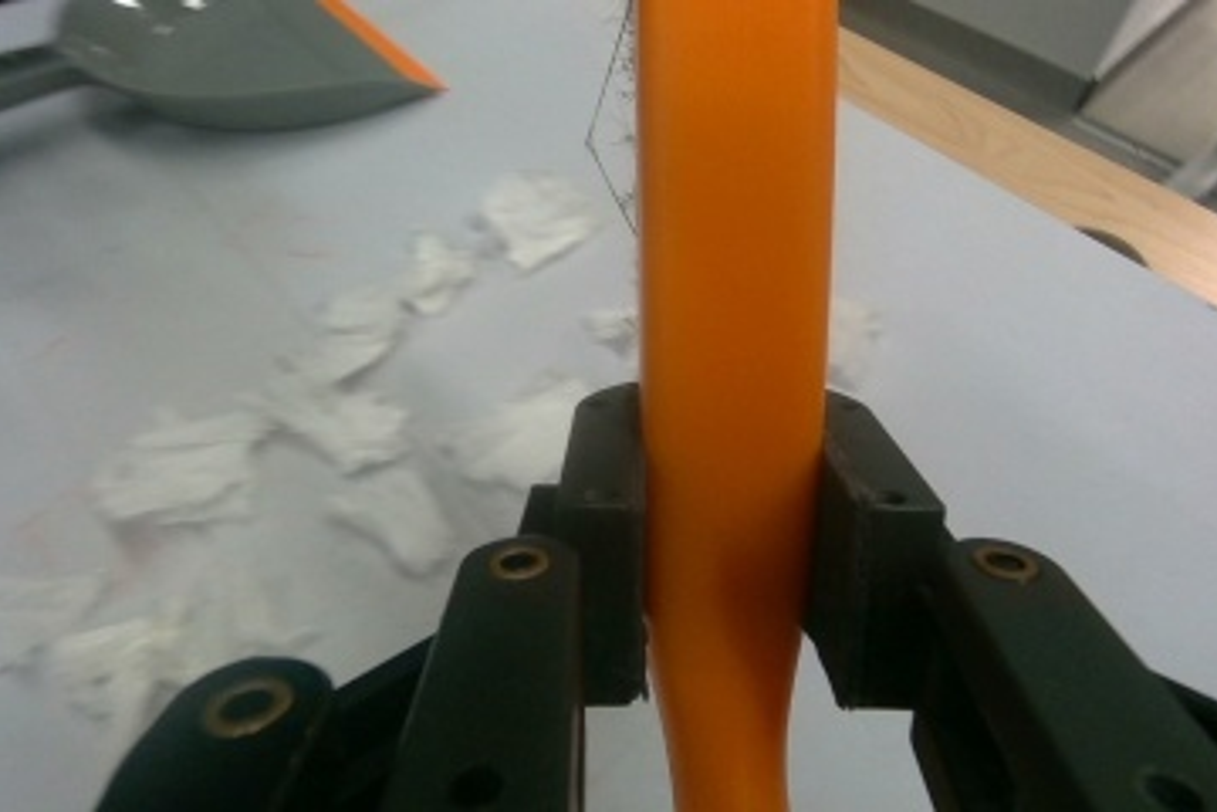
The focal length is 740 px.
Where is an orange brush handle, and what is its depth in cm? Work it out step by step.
Position in the image: (735, 255)
Edges: (640, 406), (823, 406)
Span in the image = 823 − 640 = 183 px
Physical span ≈ 2.2 cm
Distance = focal length × physical span ÷ span in the image = 740 × 2.2 ÷ 183 = 8.9 cm
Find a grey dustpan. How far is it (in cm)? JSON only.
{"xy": [241, 52], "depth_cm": 40.9}
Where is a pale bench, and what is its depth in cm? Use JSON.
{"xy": [1103, 390], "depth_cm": 29.2}
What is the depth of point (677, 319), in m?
0.08
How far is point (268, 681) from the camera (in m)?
0.06
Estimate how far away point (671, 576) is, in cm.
9.1
